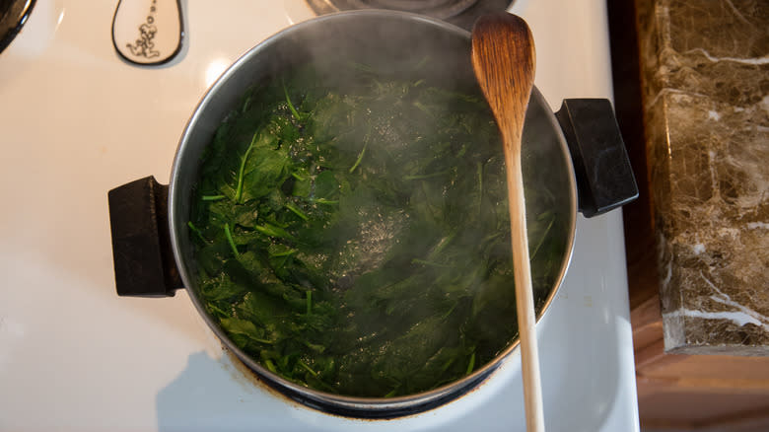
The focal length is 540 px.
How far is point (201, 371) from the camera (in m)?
0.374
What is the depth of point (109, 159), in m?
0.395
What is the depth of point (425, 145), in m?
0.385
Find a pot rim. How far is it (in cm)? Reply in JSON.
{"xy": [314, 394], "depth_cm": 30.6}
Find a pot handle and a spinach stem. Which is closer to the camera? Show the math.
Pot handle: pixel (142, 240), depth ≈ 31.6 cm
Spinach stem: pixel (242, 171), depth ≈ 37.4 cm
Comparison: 31.6 < 37.4
Closer: pot handle
